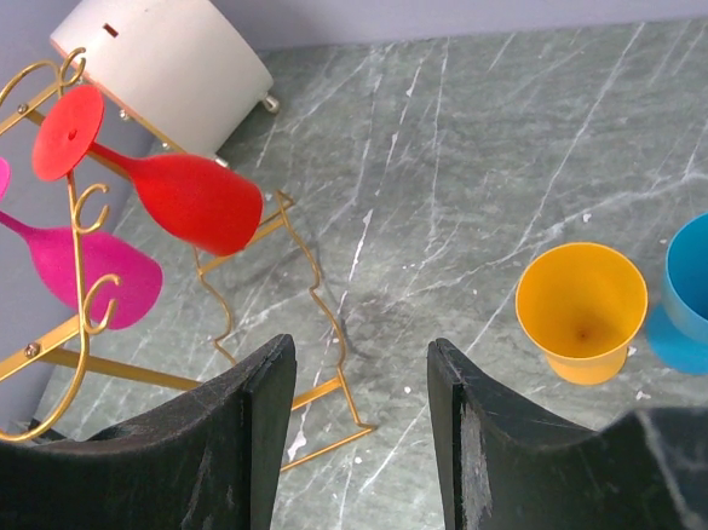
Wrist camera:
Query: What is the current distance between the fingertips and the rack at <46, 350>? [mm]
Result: 232 mm
